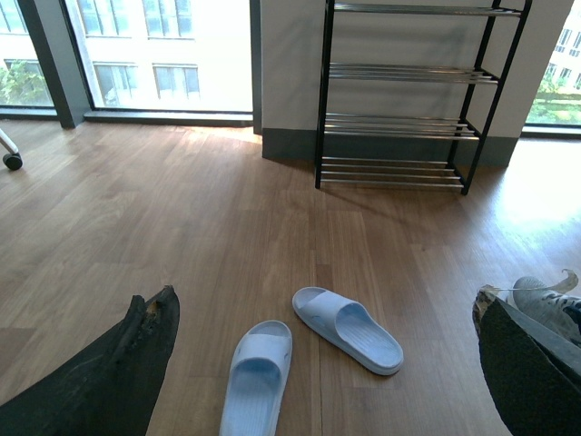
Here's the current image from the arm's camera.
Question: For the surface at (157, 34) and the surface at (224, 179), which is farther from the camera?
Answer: the surface at (157, 34)

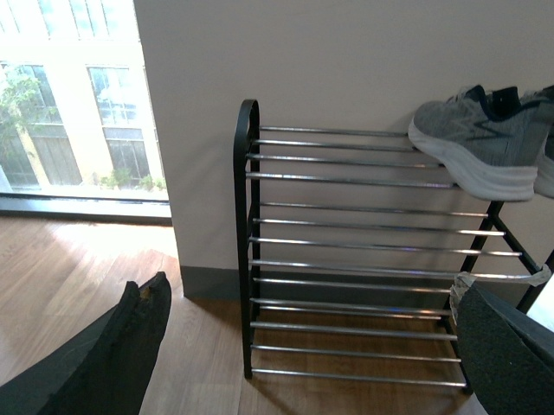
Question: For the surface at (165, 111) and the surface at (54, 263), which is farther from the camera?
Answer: the surface at (54, 263)

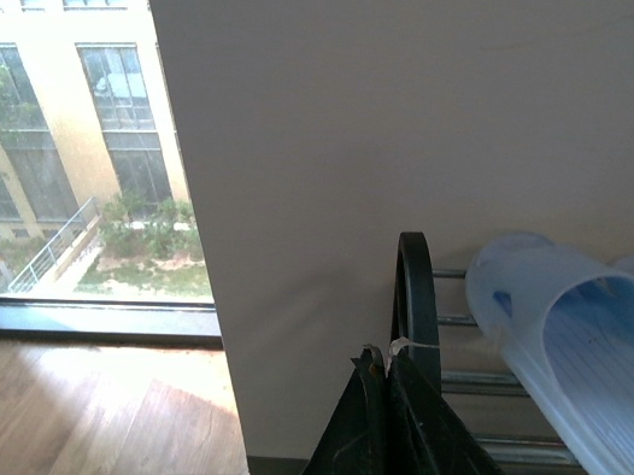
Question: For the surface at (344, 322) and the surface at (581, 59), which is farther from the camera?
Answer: the surface at (344, 322)

